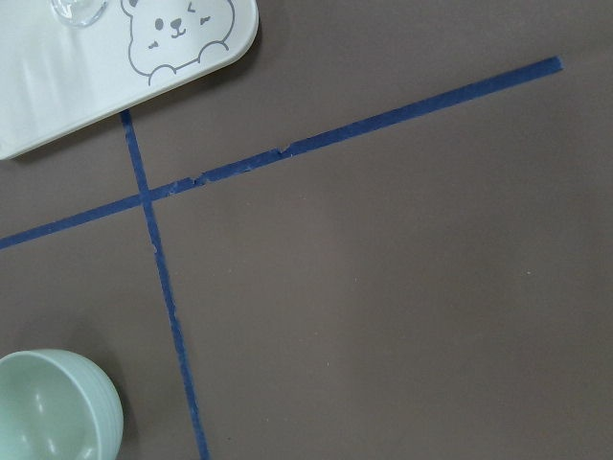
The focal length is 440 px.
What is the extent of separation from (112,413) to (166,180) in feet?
0.647

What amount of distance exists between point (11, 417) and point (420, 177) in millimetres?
413

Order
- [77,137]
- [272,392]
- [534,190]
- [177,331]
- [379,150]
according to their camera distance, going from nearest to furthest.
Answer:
[534,190]
[379,150]
[272,392]
[177,331]
[77,137]

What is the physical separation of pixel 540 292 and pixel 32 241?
17.41 inches

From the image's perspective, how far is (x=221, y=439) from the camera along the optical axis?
0.370 meters

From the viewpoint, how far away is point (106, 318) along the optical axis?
0.403 m

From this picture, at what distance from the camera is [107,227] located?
15.65 inches

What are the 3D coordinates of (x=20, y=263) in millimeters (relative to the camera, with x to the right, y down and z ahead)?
(-283, 34, 435)

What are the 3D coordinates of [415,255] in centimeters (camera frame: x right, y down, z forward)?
(7.6, 1.9, 31.1)

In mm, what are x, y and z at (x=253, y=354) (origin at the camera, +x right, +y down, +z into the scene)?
(-44, 101, 357)

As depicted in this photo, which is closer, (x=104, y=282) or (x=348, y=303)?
(x=348, y=303)

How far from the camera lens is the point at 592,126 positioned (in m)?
0.272

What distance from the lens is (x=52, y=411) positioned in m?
0.410

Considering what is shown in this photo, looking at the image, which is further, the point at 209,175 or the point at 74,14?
the point at 74,14

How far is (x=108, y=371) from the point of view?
406mm

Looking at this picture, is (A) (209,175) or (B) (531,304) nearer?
(B) (531,304)

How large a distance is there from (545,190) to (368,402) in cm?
19.2

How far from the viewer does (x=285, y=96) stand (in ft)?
1.102

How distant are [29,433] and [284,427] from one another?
0.246 meters

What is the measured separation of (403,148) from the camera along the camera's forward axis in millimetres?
310

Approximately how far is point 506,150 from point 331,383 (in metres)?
0.207

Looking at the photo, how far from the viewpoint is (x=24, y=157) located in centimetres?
42.6

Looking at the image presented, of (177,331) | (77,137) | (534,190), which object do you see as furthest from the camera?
(77,137)
